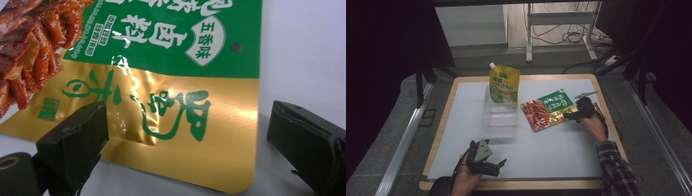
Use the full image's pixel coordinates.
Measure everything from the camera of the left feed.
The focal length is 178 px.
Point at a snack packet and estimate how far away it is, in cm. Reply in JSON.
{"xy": [171, 82], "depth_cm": 11.0}
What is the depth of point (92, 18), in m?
0.138
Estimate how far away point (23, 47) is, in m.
0.136
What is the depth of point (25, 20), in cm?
15.1
